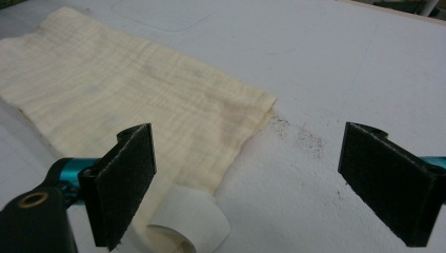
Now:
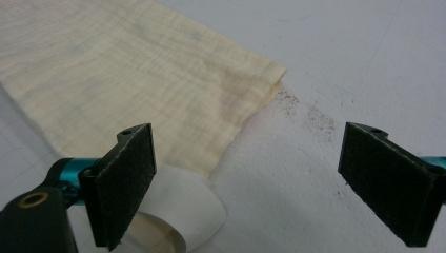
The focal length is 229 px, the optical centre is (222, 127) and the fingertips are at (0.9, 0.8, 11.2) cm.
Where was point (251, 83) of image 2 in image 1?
[246, 111]
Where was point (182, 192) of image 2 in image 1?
[191, 208]
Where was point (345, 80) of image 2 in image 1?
[330, 103]
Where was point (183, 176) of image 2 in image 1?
[191, 194]
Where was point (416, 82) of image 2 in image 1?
[392, 101]
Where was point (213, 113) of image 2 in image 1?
[214, 138]
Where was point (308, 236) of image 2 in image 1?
[304, 242]
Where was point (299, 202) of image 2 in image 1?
[294, 213]
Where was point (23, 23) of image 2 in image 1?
[49, 69]
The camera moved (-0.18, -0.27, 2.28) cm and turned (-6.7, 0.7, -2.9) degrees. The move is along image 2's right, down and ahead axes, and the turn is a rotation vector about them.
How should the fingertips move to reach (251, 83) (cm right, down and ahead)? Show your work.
Same point in image 1: (246, 111)
Lens distortion: small
Without the rotation = (246, 111) rotated by (6.7, -0.7, 2.9) degrees = (245, 85)
Parallax in x = 245 - 251 = -6 px, too small to triangulate
Depth ≈ 17.8 cm
Right of the camera = (x - centre x) × depth / focal length = (251 - 222) × 17.8 / 229 = 2.3 cm
Down from the camera = (y - centre y) × depth / focal length = (83 - 127) × 17.8 / 229 = -3.4 cm
From the fingertips = (right, down, depth) - fingertips = (2.3, -3.4, 17.8) - (0.9, 0.8, 11.2) = (1.4, -4.2, 6.6) cm
Would the fingertips close on that exact spot? no
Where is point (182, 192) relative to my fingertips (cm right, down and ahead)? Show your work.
Same point in image 1: (191, 208)
Lens distortion: small
Without the rotation = (191, 208) rotated by (6.7, -0.7, 2.9) degrees = (186, 177)
Parallax in y = 177 - 192 = -15 px
Pixels from centre = 177 - 127 = 50 px
Depth = (focal length × move down - pixels from centre × move ahead) / parallax = (229 × (-0.27) - 50 × 2.28) / (-15) = (-61.83 - 114) / (-15) = -175.83 / (-15) = 11.7 cm
Right of the camera = (x - centre x) × depth / focal length = (182 - 222) × 11.7 / 229 = -2.0 cm
Down from the camera = (y - centre y) × depth / focal length = (192 - 127) × 11.7 / 229 = 3.3 cm
From the fingertips = (right, down, depth) - fingertips = (-2.0, 3.3, 11.7) - (0.9, 0.8, 11.2) = (-2.9, 2.5, 0.5) cm
Would the fingertips close on that exact spot? no
